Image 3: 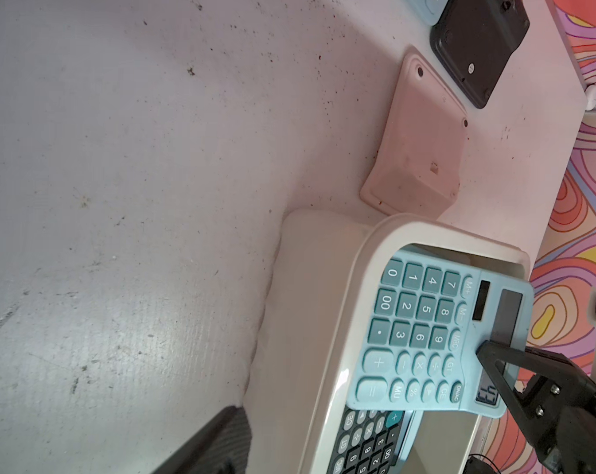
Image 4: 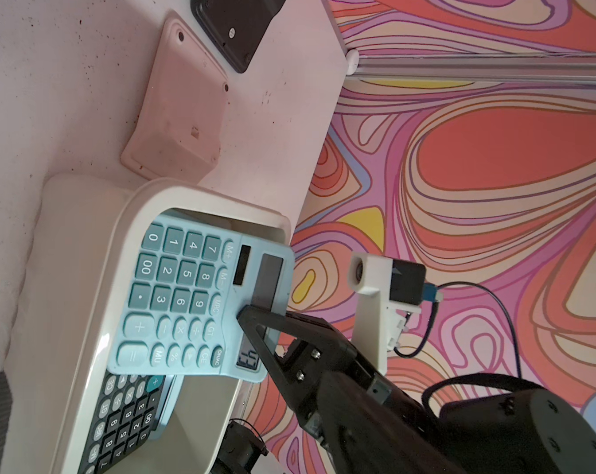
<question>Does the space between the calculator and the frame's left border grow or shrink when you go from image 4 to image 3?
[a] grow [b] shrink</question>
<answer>[a] grow</answer>
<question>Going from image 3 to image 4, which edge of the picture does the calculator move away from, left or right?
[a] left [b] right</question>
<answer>[b] right</answer>
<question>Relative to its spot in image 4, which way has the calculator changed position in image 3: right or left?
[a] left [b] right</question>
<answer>[b] right</answer>
